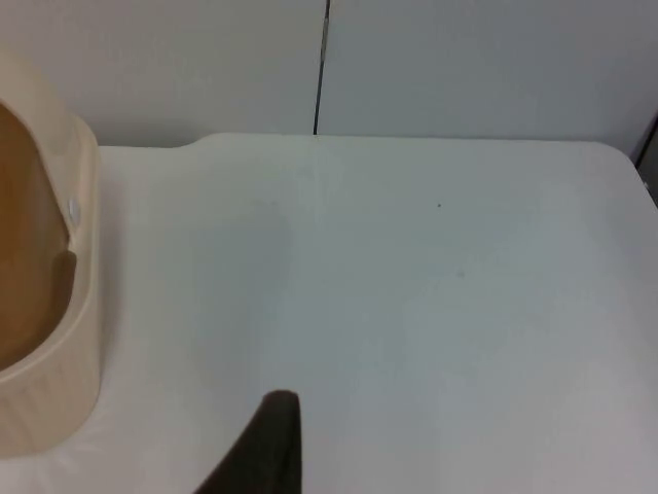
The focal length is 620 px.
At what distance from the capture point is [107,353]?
0.53m

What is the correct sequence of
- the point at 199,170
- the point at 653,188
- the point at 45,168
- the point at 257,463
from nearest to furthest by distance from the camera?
the point at 257,463
the point at 45,168
the point at 199,170
the point at 653,188

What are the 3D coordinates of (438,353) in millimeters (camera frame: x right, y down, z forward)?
(98, 79, 556)

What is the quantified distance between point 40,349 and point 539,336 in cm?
41.9

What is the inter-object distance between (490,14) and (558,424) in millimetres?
398

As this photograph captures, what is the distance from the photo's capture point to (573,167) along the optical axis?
2.445 ft

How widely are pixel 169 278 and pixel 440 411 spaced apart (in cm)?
27.1

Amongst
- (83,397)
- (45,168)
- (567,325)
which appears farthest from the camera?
(567,325)

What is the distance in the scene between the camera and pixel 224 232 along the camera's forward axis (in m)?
0.63

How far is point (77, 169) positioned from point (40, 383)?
0.15 m

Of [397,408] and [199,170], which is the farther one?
[199,170]

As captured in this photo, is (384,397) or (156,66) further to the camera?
(156,66)

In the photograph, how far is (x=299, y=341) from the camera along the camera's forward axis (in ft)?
1.81

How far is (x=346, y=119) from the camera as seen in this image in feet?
2.37

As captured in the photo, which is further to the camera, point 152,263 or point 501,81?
point 501,81

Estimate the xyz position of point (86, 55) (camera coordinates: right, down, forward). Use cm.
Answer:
(-23.9, -20.9, 62.8)

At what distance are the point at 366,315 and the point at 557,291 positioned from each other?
0.639ft

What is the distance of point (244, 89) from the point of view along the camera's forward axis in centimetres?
67.6

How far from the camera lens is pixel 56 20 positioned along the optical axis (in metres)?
0.60

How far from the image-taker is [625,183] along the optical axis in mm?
735

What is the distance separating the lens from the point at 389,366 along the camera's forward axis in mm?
542

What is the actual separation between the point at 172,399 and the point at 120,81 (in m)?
0.35

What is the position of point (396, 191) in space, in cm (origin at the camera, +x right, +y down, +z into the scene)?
(7.5, -8.0, 68.8)
